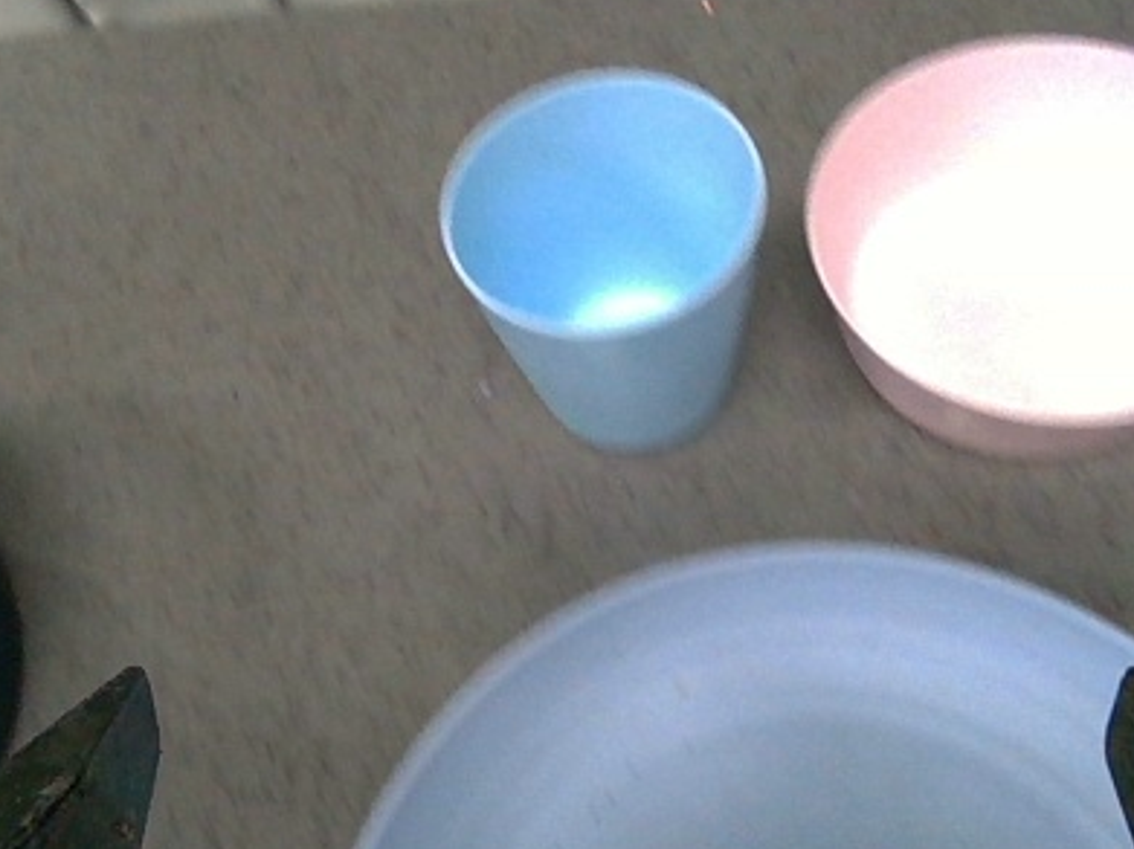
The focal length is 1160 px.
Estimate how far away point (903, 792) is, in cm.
27.0
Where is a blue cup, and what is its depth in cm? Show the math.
Position in the image: (604, 207)
Endpoints: (563, 423), (628, 70)
Size in pixels = sqrt((628 - 563)**2 + (423 - 70)**2) = 359 px
Real size ~ 9.3 cm
Depth = focal length * real size / size in pixels = 1160 * 9.3 / 359 = 30.1 cm
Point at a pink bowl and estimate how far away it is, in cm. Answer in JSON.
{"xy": [1062, 239], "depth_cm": 33.2}
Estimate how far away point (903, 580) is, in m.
0.273
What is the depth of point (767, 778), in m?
0.279
